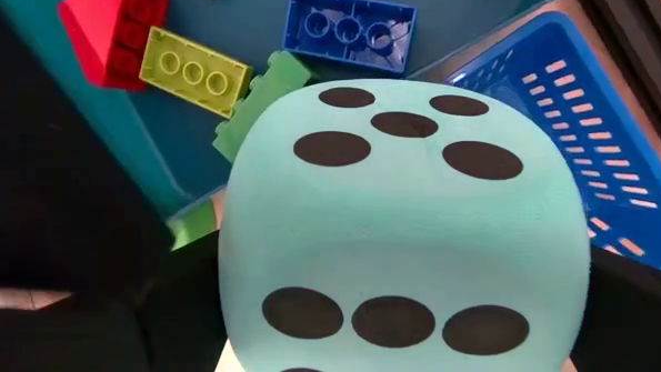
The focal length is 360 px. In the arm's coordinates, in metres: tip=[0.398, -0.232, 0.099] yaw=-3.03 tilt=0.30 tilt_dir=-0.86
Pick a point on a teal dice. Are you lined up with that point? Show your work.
Teal dice: pixel (406, 242)
Going straight down, the gripper lands at: (390, 234)
Error right in the image ≈ 0.006 m
Error up in the image ≈ 0.010 m, ignoring height (the point only appears below the landing spot because of the viewpoint)
Image right, in the arm's axes = (cos(yaw), sin(yaw)) = (cos(-3.03), sin(-3.03)) = (-0.994, -0.111)
Image up, in the arm's axes = (-sin(yaw), cos(yaw)) = (0.111, -0.994)
Move = error right * image right + error up * image up = 0.006 * (-0.994, -0.111) + 0.010 * (0.111, -0.994) = (-0.005, -0.011) m
Goal = tip + move = (0.398, -0.232) + (-0.005, -0.011) = (0.393, -0.243) m
Distance to move = sqrt((-0.005)^2 + (-0.011)^2) = 0.012 m
Lined up (within 0.02 m)? 0.012 < 0.02, so yes
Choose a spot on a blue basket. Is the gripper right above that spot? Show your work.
Blue basket: pixel (539, 72)
Going straight down, the gripper lands at: (390, 234)
Error right in the image ≈ 0.062 m
Error up in the image ≈ 0.058 m
Image right, in the arm's axes = (cos(yaw), sin(yaw)) = (cos(-3.03), sin(-3.03)) = (-0.994, -0.111)
Image up, in the arm's axes = (-sin(yaw), cos(yaw)) = (0.111, -0.994)
Move = error right * image right + error up * image up = 0.062 * (-0.994, -0.111) + 0.058 * (0.111, -0.994) = (-0.055, -0.065) m
Goal = tip + move = (0.398, -0.232) + (-0.055, -0.065) = (0.343, -0.297) m
Distance to move = sqrt((-0.055)^2 + (-0.065)^2) = 0.085 m
Lined up (within 0.02 m)? 0.085 >= 0.02, so no
